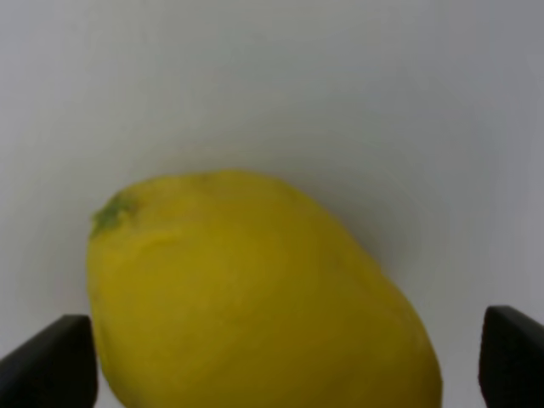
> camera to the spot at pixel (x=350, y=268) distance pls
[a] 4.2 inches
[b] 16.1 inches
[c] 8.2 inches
[a] 4.2 inches
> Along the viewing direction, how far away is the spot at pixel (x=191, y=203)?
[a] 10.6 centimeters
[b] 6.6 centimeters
[a] 10.6 centimeters
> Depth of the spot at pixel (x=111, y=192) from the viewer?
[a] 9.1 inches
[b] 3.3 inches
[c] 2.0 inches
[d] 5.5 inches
[d] 5.5 inches
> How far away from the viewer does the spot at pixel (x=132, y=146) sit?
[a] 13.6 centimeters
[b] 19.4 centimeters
[a] 13.6 centimeters
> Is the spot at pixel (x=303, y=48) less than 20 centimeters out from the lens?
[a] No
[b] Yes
[b] Yes
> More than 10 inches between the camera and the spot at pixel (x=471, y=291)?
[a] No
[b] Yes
[a] No
